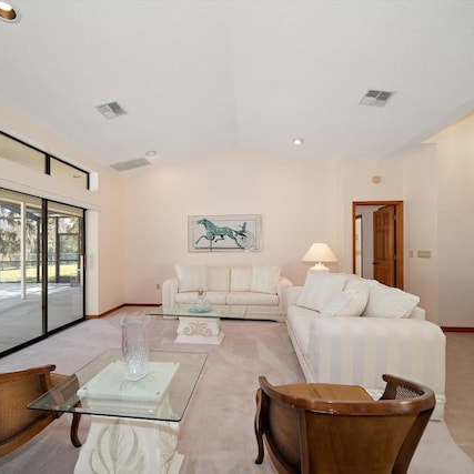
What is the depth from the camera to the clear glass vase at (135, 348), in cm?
165.3
